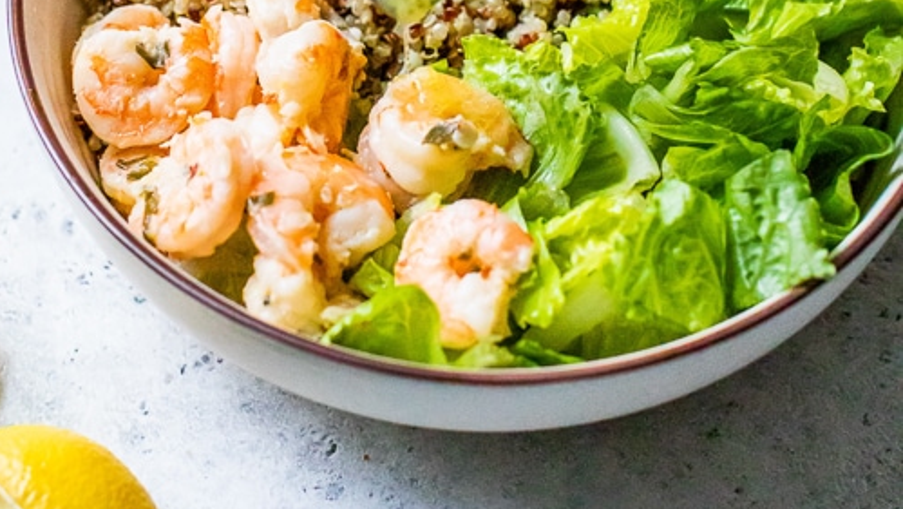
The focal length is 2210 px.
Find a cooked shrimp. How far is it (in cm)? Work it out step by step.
Pixel: (312, 234)
Edges: (275, 325), (341, 156)
Size in pixels = sqrt((341 - 275)^2 + (325 - 156)^2) = 181 px
Actual size ≈ 3.5 cm
Distance = focal length * actual size / size in pixels = 2210 * 3.5 / 181 = 42.7 cm
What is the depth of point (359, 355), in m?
0.414
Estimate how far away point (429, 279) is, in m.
0.430
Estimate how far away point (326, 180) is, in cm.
44.0
